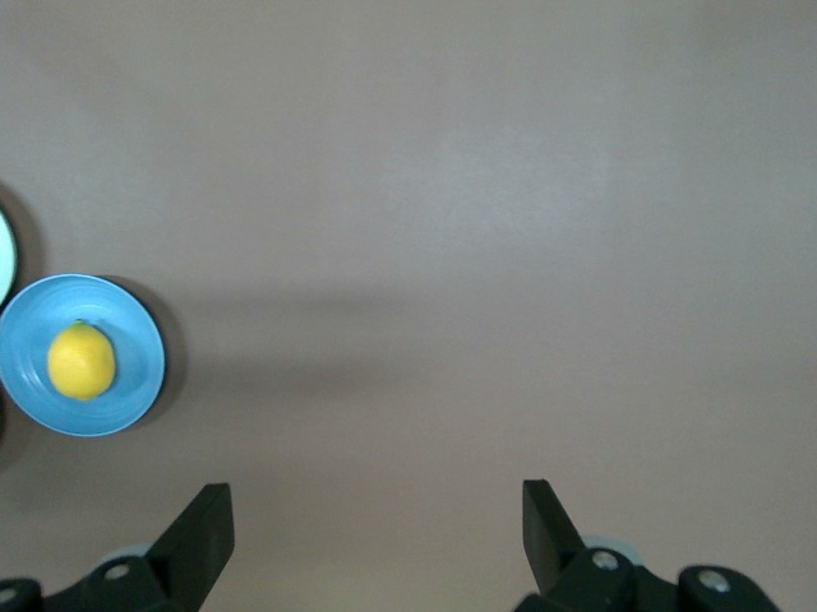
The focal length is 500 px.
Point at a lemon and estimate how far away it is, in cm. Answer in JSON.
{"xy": [81, 353], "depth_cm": 54.4}
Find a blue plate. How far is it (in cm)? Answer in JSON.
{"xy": [49, 305], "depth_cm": 58.4}
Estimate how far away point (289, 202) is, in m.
0.58
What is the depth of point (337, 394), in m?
0.61
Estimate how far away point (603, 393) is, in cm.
60.5
